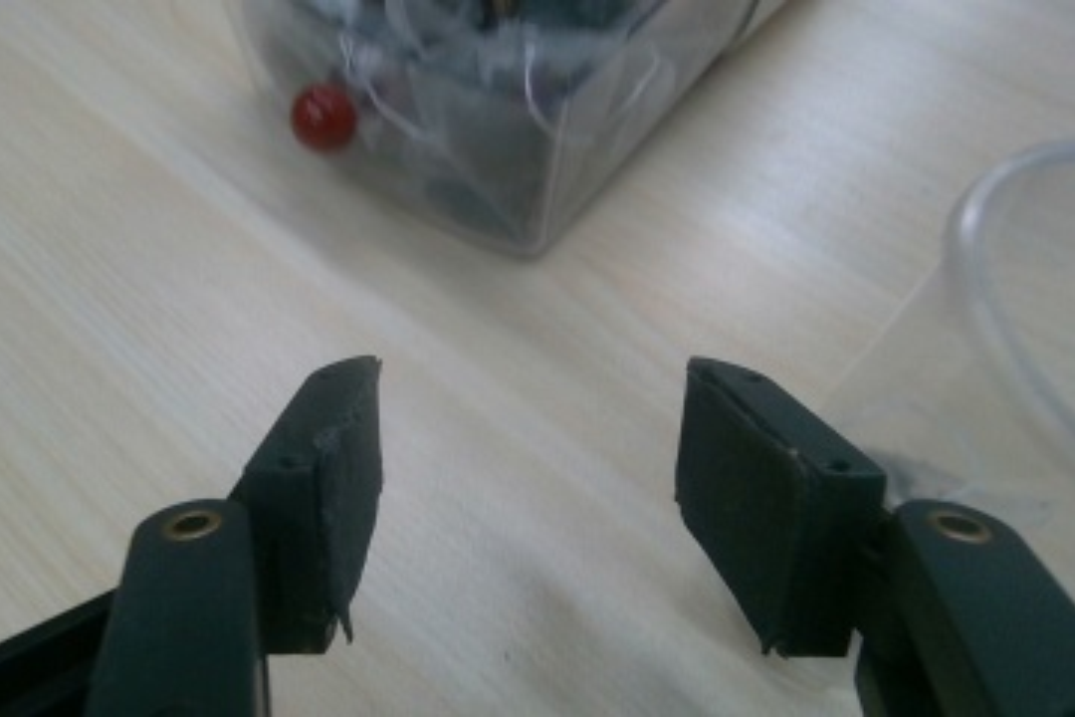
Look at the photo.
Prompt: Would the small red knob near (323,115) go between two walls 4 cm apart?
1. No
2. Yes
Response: 2.

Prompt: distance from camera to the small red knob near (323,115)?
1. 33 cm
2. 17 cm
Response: 2.

